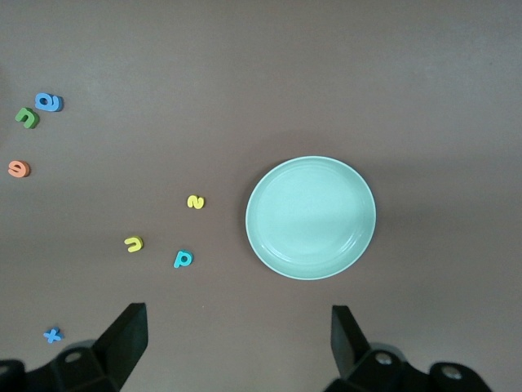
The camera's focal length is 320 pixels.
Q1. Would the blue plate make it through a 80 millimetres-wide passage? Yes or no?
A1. no

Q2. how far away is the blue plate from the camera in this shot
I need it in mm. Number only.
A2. 498

